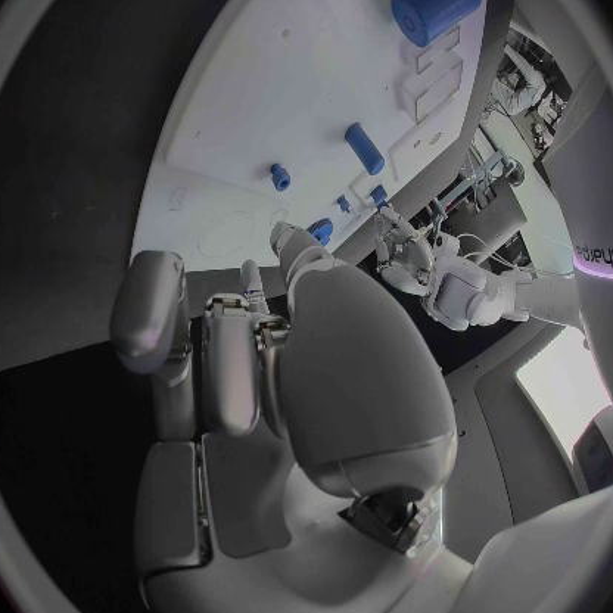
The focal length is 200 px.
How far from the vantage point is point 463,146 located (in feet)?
1.076

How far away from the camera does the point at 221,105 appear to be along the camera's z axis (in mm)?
74

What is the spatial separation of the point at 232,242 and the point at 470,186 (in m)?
1.615

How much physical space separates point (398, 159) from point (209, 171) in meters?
0.248

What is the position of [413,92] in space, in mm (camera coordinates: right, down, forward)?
(99, -154, 122)

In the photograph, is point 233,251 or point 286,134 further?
point 233,251

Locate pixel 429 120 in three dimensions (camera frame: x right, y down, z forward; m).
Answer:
(0.158, -0.186, 0.178)

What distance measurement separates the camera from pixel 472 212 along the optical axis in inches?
45.02

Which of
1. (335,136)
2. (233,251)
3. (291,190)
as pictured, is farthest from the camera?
(233,251)

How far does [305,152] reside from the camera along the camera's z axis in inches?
5.35

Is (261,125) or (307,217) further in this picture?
(307,217)

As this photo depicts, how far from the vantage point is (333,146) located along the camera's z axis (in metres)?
0.145

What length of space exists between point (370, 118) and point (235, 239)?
0.542ft

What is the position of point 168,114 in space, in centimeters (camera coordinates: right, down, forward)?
(-7.7, -8.5, 7.3)

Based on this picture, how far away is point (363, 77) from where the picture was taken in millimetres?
104

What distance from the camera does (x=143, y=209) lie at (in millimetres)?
104

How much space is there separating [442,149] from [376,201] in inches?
7.12

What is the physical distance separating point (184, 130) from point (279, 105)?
0.055 m

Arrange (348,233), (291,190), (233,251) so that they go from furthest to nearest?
1. (348,233)
2. (233,251)
3. (291,190)

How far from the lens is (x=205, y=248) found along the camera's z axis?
0.183m

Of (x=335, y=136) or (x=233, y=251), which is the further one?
(x=233, y=251)

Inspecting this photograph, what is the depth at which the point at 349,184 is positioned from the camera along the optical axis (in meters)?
0.239

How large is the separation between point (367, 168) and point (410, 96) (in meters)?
0.082
